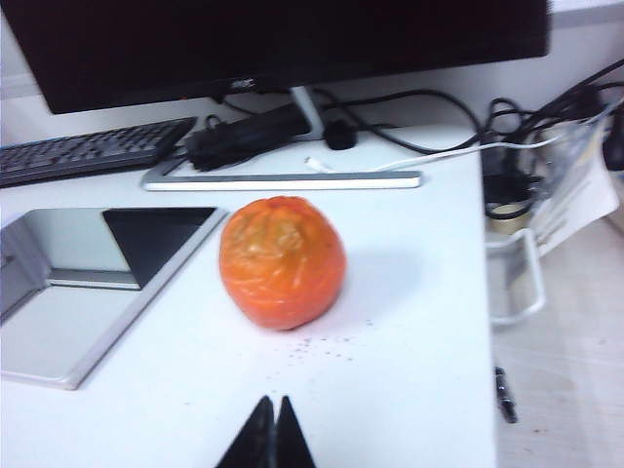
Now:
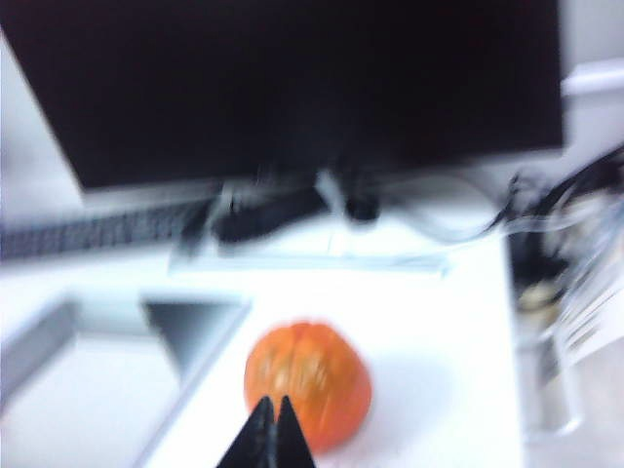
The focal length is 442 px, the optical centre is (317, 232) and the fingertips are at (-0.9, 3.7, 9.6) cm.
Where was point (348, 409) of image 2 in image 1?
[323, 273]
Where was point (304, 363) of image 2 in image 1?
[280, 224]
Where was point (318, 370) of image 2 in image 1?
[294, 231]
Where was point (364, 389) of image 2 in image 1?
[339, 261]
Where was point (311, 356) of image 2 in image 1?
[287, 220]
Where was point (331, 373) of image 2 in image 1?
[307, 237]
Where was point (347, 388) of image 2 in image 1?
[323, 252]
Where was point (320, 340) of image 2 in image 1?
[296, 209]
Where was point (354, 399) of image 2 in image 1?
[329, 265]
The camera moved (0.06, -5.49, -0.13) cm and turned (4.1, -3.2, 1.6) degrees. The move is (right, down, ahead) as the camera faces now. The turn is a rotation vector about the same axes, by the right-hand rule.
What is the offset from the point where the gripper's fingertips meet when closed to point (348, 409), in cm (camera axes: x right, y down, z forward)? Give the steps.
In image 1: (323, 273)
Lens distortion: small
Without the rotation = (323, 273) rotated by (-4.1, 3.2, -1.6) degrees = (350, 305)
Shift in y = 305 - 409 = -104 px
Pixels from centre = 305 - 232 = 73 px
Depth = (focal length * move down - pixels from centre * move ahead) / shift = (442 * (-5.49) - 73 * (-0.13)) / (-104) = (-2426.58 - (-9.49)) / (-104) = -2417.09 / (-104) = 23.2 cm
Right of the camera = (x - centre x) * depth / focal length = (348 - 317) * 23.2 / 442 = 1.6 cm
Down from the camera = (y - centre y) * depth / focal length = (409 - 232) * 23.2 / 442 = 9.3 cm
From the fingertips = (right, down, depth) - fingertips = (1.6, 9.3, 23.2) - (-0.9, 3.7, 9.6) = (2.5, 5.6, 13.6) cm
Between the fingers? no
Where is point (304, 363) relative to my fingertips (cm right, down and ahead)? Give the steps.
In image 1: (280, 224)
Lens distortion: small
Without the rotation = (280, 224) rotated by (-4.1, 3.2, -1.6) degrees = (305, 256)
Shift in y = 256 - 363 = -107 px
Pixels from centre = 256 - 232 = 24 px
Depth = (focal length * move down - pixels from centre * move ahead) / shift = (442 * (-5.49) - 24 * (-0.13)) / (-107) = (-2426.58 - (-3.12)) / (-107) = -2423.46 / (-107) = 22.6 cm
Right of the camera = (x - centre x) * depth / focal length = (304 - 317) * 22.6 / 442 = -0.7 cm
Down from the camera = (y - centre y) * depth / focal length = (363 - 232) * 22.6 / 442 = 6.7 cm
From the fingertips = (right, down, depth) - fingertips = (-0.7, 6.7, 22.6) - (-0.9, 3.7, 9.6) = (0.2, 3.0, 13.0) cm
Between the fingers? no
